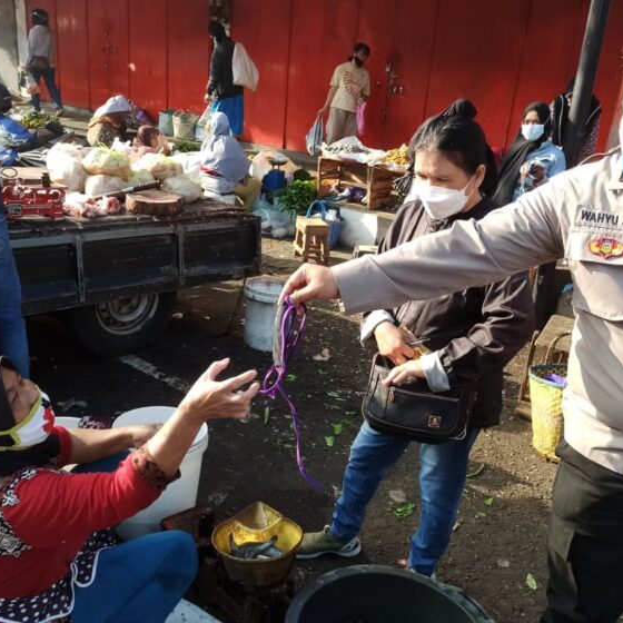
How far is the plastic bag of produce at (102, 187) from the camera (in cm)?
518.0
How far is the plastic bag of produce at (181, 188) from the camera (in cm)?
561.3
